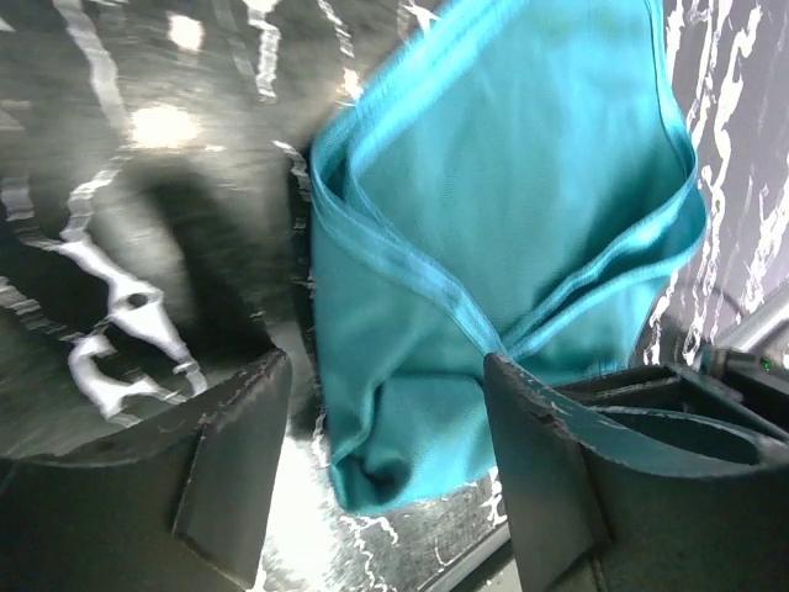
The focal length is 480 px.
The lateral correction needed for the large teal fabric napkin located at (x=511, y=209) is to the right.
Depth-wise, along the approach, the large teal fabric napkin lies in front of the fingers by 7.3 centimeters.
